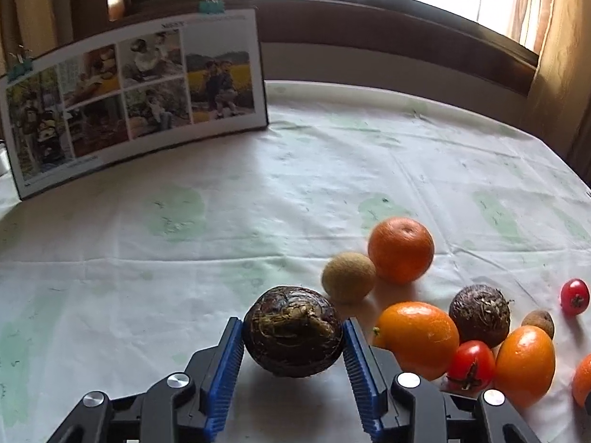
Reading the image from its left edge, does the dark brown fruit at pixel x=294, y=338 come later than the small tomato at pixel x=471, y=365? no
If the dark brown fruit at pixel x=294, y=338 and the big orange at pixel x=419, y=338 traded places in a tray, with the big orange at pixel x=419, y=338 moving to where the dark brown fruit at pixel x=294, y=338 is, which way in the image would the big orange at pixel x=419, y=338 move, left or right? left
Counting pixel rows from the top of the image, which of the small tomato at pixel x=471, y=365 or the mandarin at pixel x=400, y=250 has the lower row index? the mandarin
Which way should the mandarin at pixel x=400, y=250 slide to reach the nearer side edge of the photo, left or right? right
